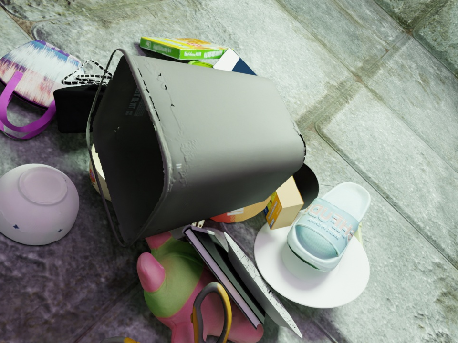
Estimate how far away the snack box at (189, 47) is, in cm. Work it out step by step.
Endpoints: (140, 46), (227, 49)
Actual size: about 19.6 cm
Size in pixels = sqrt((227 - 140)^2 + (49 - 46)^2) = 87 px
Focal length: about 440 px
Depth = focal length * actual size / size in pixels = 440 * 19.6 / 87 = 99.1 cm
